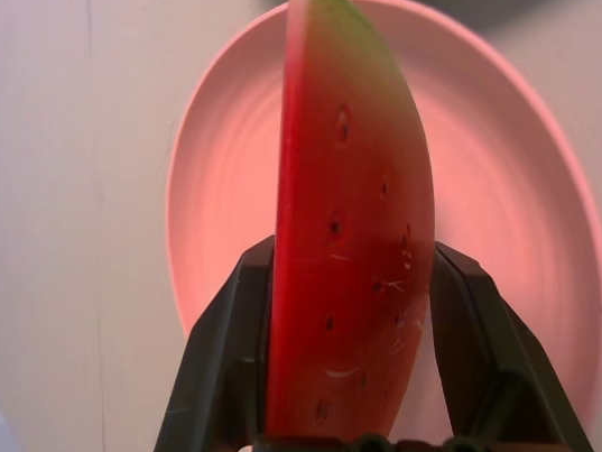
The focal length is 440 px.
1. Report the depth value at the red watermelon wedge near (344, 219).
7.5 cm
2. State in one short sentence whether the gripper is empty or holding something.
The gripper is holding something.
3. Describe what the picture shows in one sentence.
A dark two-fingered gripper holds a red watermelon wedge above a round pink plate on a pale surface.
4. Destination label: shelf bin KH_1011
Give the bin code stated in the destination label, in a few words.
Shelf bin KH_1011
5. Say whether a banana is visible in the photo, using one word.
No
